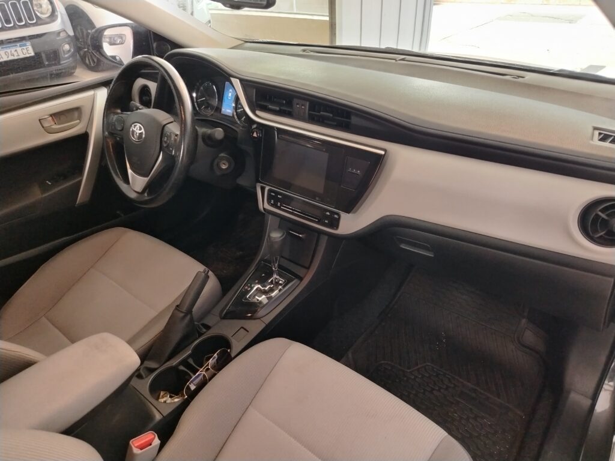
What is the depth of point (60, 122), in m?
1.23
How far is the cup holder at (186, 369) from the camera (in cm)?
95.3
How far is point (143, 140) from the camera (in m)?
1.05
